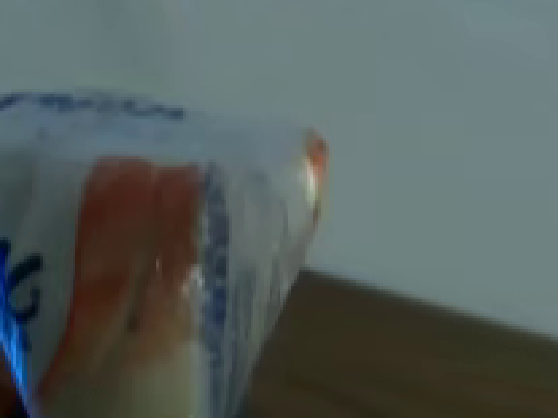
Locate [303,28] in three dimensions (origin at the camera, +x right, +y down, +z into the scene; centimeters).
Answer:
(0.6, -4.9, 24.2)

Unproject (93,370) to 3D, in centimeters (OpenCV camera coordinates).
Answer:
(-1.5, 1.3, 7.2)

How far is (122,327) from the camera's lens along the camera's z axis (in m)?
0.071

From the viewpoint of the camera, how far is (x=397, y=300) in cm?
37.7

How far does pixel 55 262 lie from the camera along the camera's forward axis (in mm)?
71

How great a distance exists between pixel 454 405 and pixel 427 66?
165mm

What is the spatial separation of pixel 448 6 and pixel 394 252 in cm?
12.2

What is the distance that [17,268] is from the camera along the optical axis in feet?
0.238

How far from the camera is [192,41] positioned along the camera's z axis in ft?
0.784

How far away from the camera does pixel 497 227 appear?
33.9 centimetres

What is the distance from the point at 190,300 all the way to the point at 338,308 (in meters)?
0.293

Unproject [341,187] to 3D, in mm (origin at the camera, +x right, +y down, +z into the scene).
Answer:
(19, -8, 304)

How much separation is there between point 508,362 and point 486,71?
181 millimetres

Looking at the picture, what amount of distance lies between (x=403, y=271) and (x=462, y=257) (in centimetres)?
2.2

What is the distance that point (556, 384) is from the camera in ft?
1.389

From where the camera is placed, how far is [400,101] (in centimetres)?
27.4

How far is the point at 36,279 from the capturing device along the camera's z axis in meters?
0.072

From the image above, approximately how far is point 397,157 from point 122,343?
232 mm
